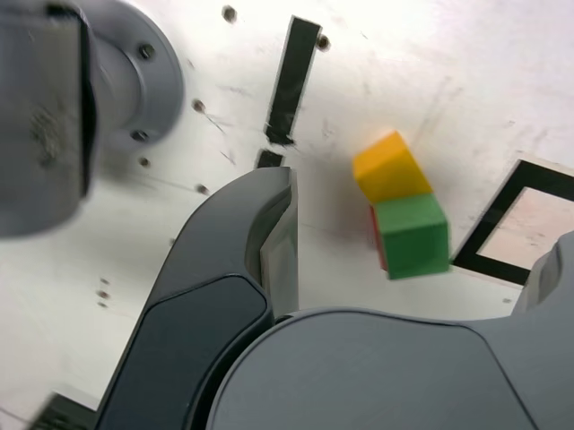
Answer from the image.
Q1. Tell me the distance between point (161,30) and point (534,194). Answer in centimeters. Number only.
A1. 30.0

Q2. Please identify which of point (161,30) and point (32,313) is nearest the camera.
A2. point (161,30)

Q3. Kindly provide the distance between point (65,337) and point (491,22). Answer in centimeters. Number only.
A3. 51.7

